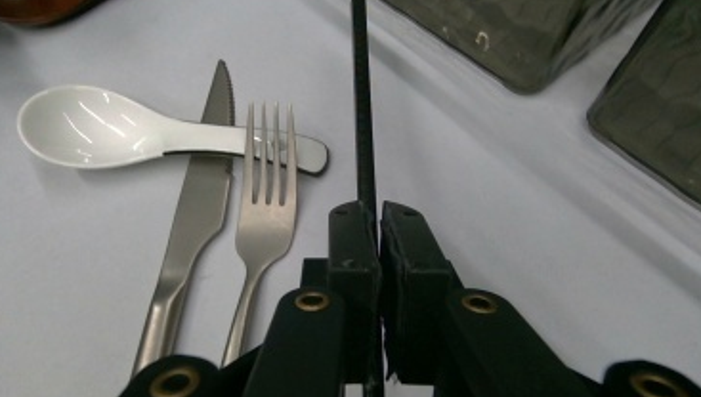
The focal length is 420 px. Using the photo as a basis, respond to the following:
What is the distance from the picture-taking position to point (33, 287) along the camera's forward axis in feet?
0.519

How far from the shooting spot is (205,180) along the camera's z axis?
0.173m

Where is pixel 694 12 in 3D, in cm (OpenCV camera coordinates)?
(9.6, -5.2, 12.1)

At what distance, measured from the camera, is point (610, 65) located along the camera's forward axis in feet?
0.623

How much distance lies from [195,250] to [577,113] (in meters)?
0.166

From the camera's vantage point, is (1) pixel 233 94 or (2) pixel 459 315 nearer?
(2) pixel 459 315

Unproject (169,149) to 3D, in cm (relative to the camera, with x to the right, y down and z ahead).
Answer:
(-7.6, -2.0, 17.0)

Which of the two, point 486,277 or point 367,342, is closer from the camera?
point 367,342

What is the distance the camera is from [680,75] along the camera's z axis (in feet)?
0.436

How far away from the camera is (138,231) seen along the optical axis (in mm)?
167

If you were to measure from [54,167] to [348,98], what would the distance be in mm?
141

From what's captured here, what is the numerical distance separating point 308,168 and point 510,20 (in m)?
0.099

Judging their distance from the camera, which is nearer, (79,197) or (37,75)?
(79,197)

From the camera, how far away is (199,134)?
171 millimetres

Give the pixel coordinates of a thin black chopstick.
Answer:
(361, 100)

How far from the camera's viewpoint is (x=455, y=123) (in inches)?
7.12

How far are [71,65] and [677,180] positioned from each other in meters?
0.286

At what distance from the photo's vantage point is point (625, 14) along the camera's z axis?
0.188 meters
